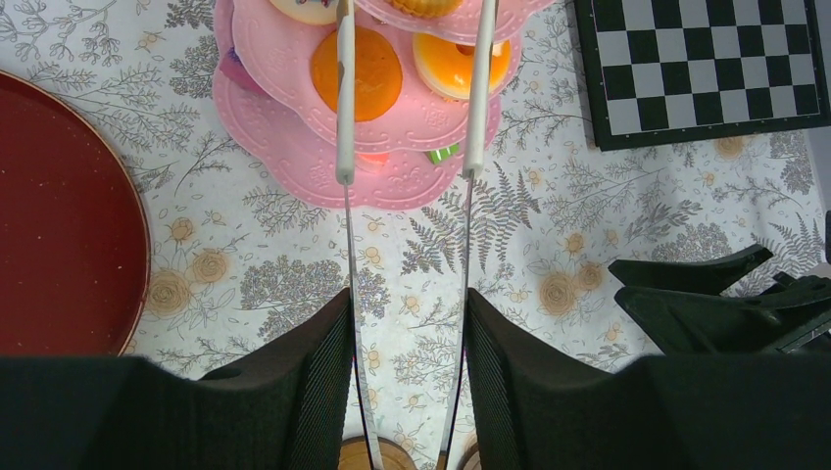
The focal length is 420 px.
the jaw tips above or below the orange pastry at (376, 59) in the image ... Below
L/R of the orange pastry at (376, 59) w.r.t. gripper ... Left
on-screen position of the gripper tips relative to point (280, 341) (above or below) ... Above
